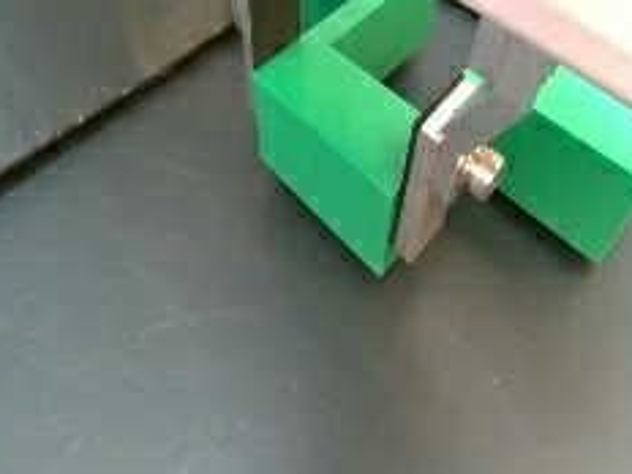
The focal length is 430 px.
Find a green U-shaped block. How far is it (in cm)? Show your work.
Position in the image: (330, 129)
Edges: (253, 80), (412, 107)
Apparent size = √((412 − 253)² + (107 − 80)²) = 161 px
True size ≈ 5.8 cm
Distance = focal length × true size ÷ apparent size = 430 × 5.8 ÷ 161 = 15.5 cm
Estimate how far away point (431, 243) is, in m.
0.157
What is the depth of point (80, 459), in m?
0.120
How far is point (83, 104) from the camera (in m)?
0.182
